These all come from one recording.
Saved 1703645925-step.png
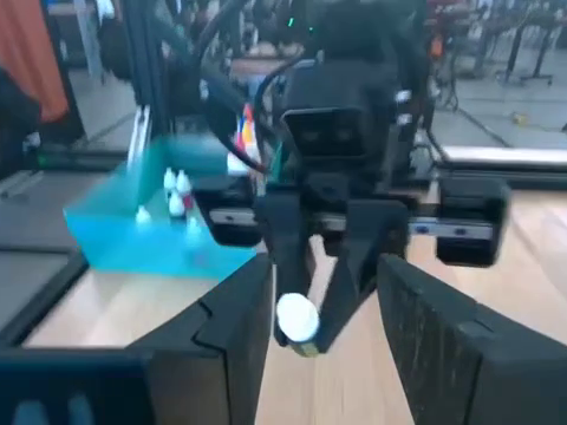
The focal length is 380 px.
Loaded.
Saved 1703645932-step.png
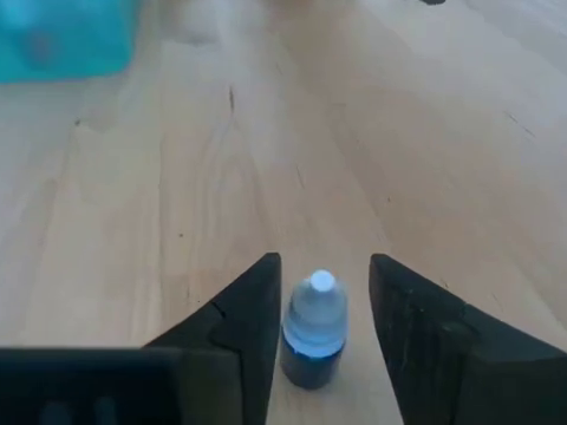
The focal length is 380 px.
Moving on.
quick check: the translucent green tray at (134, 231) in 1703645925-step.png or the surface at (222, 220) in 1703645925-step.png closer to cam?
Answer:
Of the translucent green tray at (134, 231) in 1703645925-step.png and the surface at (222, 220) in 1703645925-step.png, the shallower in depth is the surface at (222, 220) in 1703645925-step.png.
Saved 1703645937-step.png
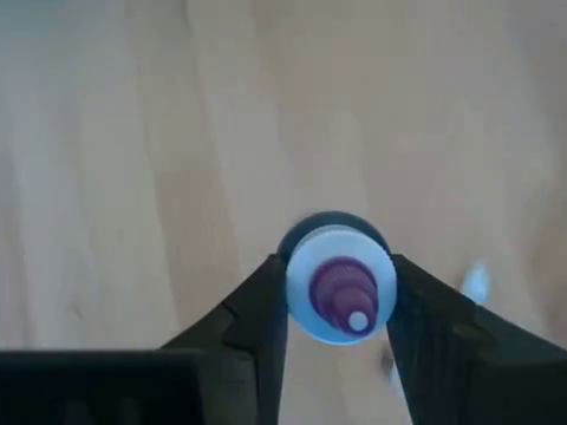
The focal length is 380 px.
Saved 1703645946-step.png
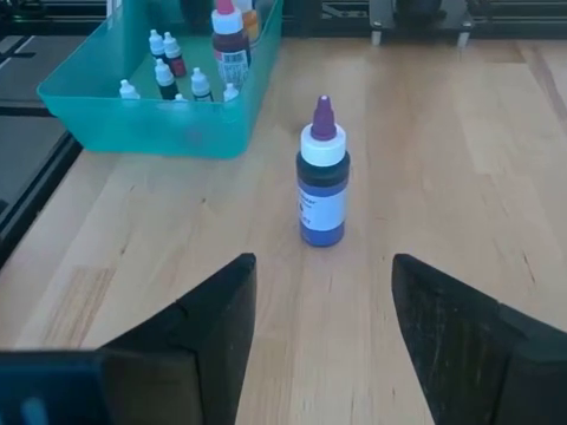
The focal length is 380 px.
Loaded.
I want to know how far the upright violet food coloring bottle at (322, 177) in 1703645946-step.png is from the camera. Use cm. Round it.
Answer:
Looking through the camera, the upright violet food coloring bottle at (322, 177) in 1703645946-step.png is about 24 centimetres away.
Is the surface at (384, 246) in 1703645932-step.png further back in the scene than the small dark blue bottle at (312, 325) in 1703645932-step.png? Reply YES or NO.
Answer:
YES
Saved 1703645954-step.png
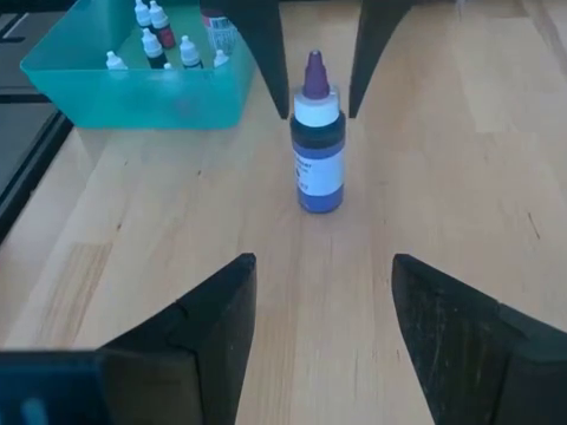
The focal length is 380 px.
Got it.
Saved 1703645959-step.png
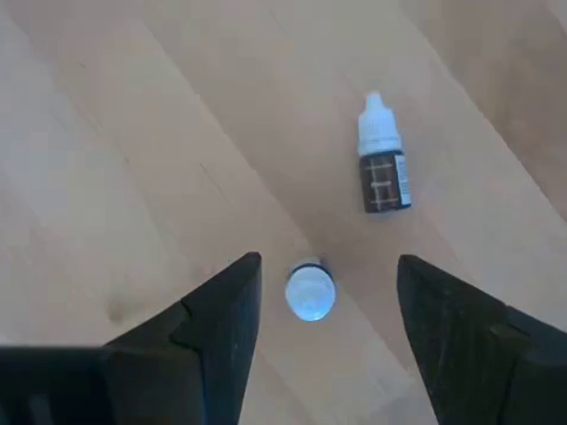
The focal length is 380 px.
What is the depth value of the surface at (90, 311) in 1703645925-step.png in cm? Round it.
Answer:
The range from the camera to the surface at (90, 311) in 1703645925-step.png is 34 centimetres.
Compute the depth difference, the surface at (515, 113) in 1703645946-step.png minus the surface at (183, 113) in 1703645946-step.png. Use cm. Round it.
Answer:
The range offset of the surface at (515, 113) in 1703645946-step.png beyond the surface at (183, 113) in 1703645946-step.png is 6 centimetres.
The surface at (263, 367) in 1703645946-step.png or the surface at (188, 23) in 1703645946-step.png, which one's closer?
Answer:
Of the surface at (188, 23) in 1703645946-step.png and the surface at (263, 367) in 1703645946-step.png, the one in front from the camera's view is the surface at (263, 367) in 1703645946-step.png.
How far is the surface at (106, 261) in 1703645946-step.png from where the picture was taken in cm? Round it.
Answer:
The surface at (106, 261) in 1703645946-step.png appears at a camera distance of 30 centimetres.
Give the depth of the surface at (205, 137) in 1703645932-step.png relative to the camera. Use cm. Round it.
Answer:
The surface at (205, 137) in 1703645932-step.png lies at roughly 21 centimetres from the camera.
